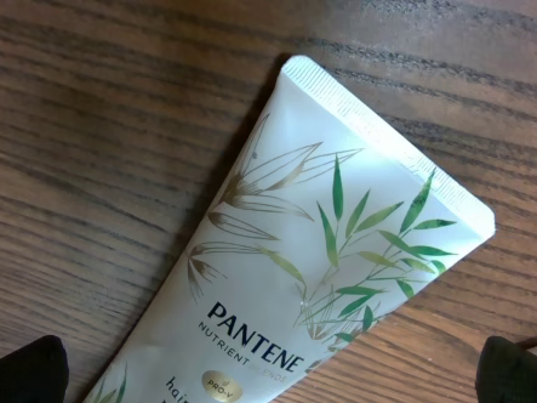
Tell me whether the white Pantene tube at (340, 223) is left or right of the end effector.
right
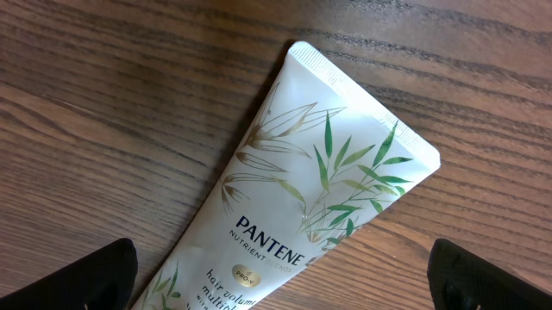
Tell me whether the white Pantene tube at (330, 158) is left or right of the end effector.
right
